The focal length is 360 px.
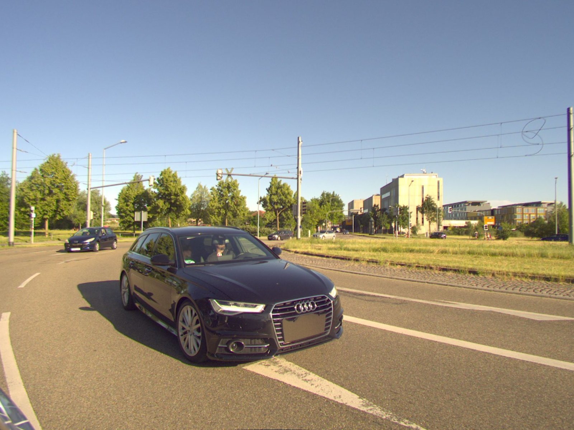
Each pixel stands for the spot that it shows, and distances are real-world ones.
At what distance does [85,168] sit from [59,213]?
12534mm

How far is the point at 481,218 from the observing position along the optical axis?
6905 centimetres

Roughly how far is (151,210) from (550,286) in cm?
4490

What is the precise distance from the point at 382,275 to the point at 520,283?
3183 millimetres

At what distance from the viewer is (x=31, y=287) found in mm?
8468

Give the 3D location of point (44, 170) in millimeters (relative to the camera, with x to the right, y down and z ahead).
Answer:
(-28012, -4965, 40402)

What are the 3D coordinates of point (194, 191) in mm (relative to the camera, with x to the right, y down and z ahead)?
(-15790, -3905, 60693)

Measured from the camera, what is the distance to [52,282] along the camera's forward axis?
9185mm

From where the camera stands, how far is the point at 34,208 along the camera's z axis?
34818 millimetres

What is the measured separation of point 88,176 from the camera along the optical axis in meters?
34.5

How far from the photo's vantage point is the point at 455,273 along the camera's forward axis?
10.2m

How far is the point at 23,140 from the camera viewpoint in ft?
89.0

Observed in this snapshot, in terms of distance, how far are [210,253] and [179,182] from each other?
43.3m

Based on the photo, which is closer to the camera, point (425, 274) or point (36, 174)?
point (425, 274)

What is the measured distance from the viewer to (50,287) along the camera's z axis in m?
8.56

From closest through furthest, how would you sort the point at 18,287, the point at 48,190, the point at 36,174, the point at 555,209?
the point at 18,287 → the point at 36,174 → the point at 48,190 → the point at 555,209

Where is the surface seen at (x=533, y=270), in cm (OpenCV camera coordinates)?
(642, 141, 955)

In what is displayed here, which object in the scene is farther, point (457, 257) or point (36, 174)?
point (36, 174)

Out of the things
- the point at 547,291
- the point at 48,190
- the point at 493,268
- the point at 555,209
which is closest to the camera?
the point at 547,291

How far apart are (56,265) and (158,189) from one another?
34062mm

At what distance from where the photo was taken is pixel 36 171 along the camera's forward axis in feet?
131

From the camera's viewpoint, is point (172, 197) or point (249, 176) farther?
point (172, 197)

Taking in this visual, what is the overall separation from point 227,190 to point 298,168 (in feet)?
94.3
